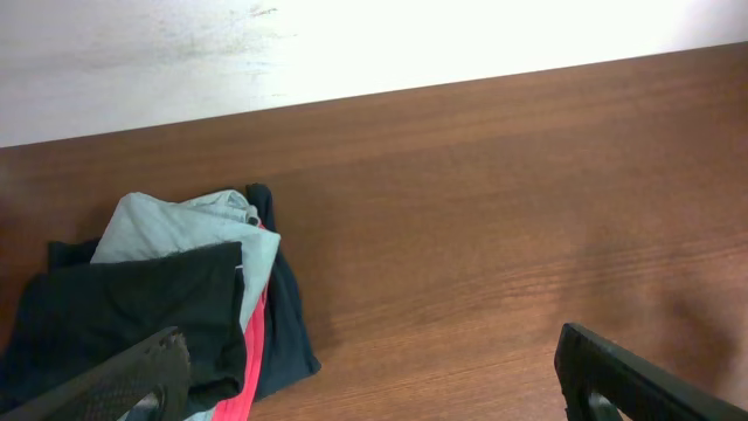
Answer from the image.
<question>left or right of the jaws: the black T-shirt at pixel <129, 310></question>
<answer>Left.</answer>
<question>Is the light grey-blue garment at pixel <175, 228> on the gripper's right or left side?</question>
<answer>Left.</answer>
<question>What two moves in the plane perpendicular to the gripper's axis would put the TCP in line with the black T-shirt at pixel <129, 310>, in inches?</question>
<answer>Left: 8.3 in, down: 5.7 in.</answer>
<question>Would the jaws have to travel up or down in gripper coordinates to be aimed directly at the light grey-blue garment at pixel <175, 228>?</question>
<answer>Down.</answer>
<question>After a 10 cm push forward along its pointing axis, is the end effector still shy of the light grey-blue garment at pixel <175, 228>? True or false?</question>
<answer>True.</answer>
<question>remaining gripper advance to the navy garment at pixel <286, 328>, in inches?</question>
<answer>About 9.3 in.</answer>
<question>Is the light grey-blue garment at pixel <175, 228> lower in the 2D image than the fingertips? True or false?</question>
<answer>False.</answer>
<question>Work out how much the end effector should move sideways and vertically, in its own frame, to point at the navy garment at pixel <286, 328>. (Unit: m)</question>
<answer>Left: 0.094 m, down: 0.218 m.</answer>
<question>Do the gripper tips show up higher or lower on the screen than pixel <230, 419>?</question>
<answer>Higher.</answer>
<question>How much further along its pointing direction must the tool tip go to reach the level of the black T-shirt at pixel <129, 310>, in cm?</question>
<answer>About 18.0 cm.</answer>
